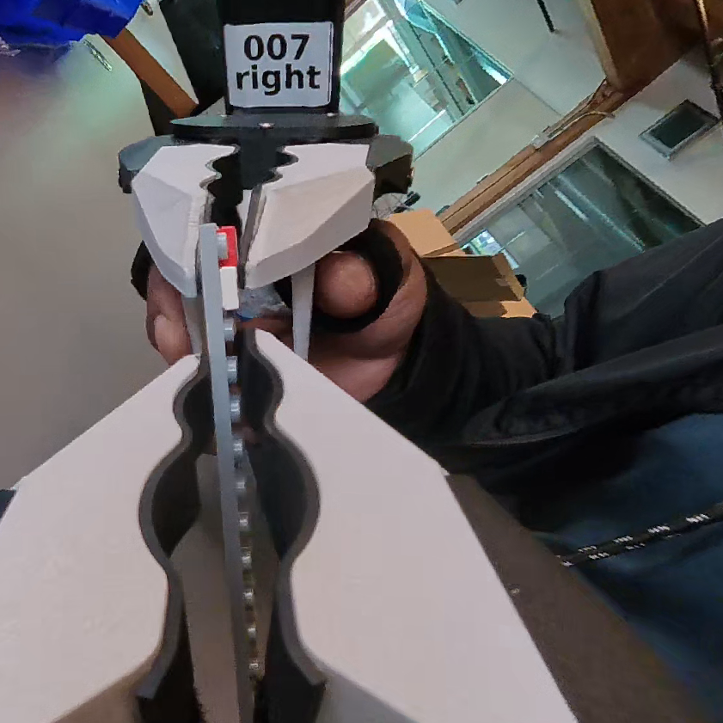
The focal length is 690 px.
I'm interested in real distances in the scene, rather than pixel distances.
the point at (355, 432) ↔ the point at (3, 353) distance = 18.7cm
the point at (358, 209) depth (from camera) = 18.2cm
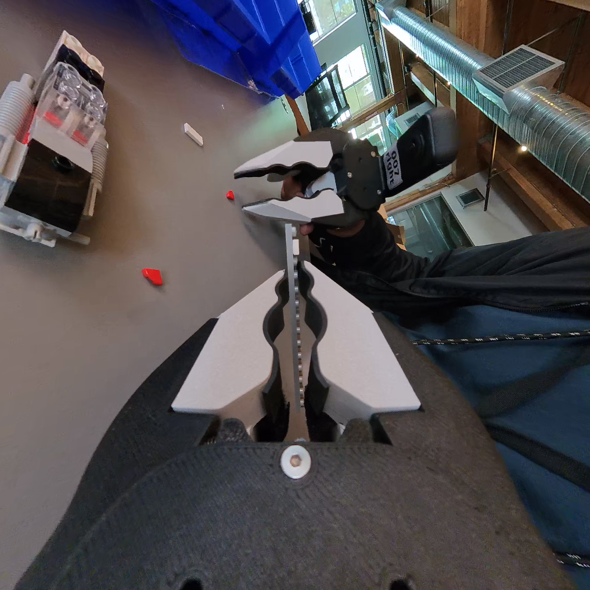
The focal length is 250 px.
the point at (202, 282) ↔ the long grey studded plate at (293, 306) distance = 6.2cm
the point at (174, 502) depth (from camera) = 4.5cm
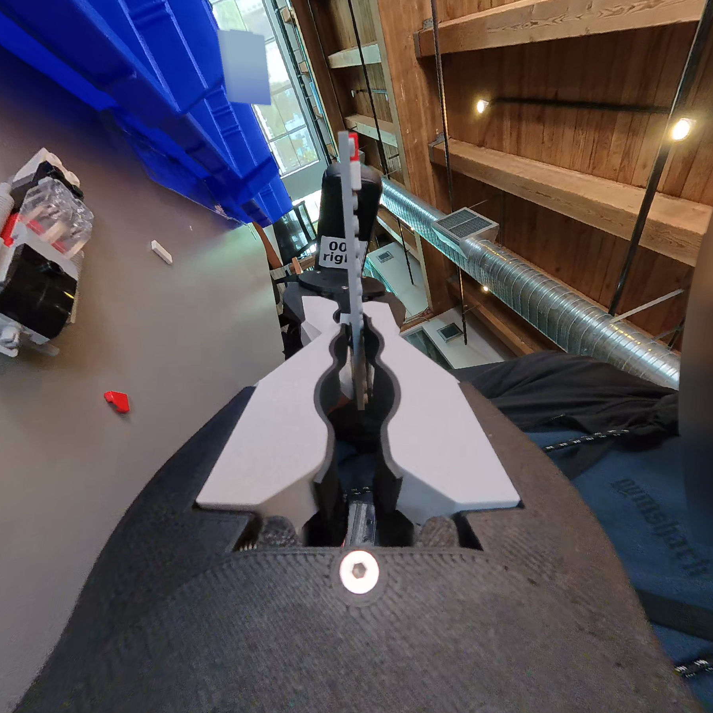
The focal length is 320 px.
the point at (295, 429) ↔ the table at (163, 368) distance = 12.6cm
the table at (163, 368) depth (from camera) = 17.1cm
